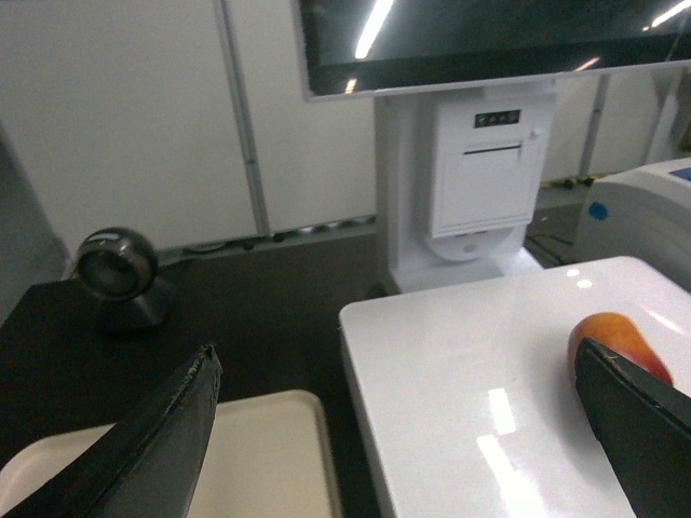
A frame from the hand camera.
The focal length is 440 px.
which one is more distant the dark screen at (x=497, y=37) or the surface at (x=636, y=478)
That would be the dark screen at (x=497, y=37).

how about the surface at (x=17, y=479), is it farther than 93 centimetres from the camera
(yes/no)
no

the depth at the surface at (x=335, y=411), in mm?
It's about 441 millimetres away.

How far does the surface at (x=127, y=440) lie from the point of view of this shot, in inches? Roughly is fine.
Roughly 3 inches from the viewpoint.

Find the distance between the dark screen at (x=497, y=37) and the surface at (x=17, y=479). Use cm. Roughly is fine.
57 centimetres or so.

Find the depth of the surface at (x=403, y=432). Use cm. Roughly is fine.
It's 32 centimetres away.

